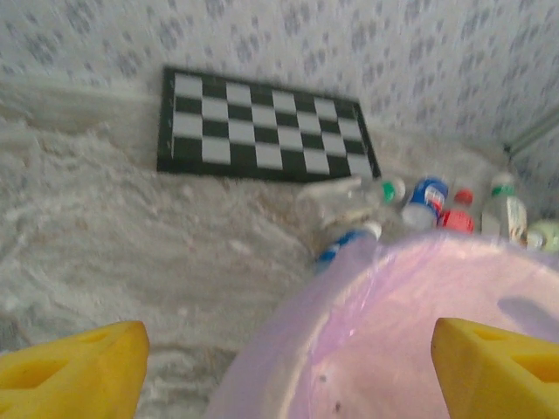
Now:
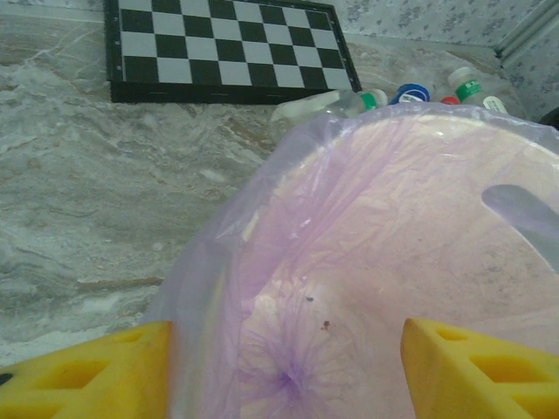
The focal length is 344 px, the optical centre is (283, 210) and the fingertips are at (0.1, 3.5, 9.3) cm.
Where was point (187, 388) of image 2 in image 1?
out of view
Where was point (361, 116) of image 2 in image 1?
[400, 242]
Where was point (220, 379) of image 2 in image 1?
out of view
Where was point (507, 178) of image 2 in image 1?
[520, 292]
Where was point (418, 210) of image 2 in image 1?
[438, 309]
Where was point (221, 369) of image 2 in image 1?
out of view
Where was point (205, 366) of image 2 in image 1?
out of view
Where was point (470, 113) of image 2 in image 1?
[489, 241]
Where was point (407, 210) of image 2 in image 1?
[427, 308]
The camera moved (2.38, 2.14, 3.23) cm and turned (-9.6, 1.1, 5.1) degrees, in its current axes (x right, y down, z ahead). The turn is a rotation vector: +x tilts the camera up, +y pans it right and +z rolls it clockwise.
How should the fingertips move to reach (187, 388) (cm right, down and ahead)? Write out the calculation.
Same point in image 1: out of view, so can't triangulate
Estimated depth: about 7.6 cm
Right of the camera = (x - centre x) * depth / focal length = (187 - 283) * 7.6 / 344 = -2.1 cm
Down from the camera = (y - centre y) * depth / focal length = (388 - 210) * 7.6 / 344 = 3.9 cm
From the fingertips = (right, down, depth) - fingertips = (-2.1, 3.9, 7.6) - (0.1, 3.5, 9.3) = (-2.2, 0.4, -1.7) cm
Between the fingers? maybe
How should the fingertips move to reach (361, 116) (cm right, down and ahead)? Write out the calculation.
Same point in image 1: (400, 242)
Lens distortion: small
With the camera's turn undone = (400, 242) rotated by (9.6, -1.1, -5.1) degrees = (393, 174)
Disparity in y = 174 - 116 = 58 px
Pixels from centre = 174 - 210 = -36 px
Depth = (focal length * move down - pixels from centre * move ahead) / disparity = (344 * 2.14 - (-36) * 3.23) / 58 = (736.16 - (-116.28)) / 58 = 852.44 / 58 = 14.7 cm
Right of the camera = (x - centre x) * depth / focal length = (361 - 283) * 14.7 / 344 = 3.3 cm
Down from the camera = (y - centre y) * depth / focal length = (116 - 210) * 14.7 / 344 = -4.0 cm
From the fingertips = (right, down, depth) - fingertips = (3.3, -4.0, 14.7) - (0.1, 3.5, 9.3) = (3.2, -7.5, 5.4) cm
Between the fingers? no
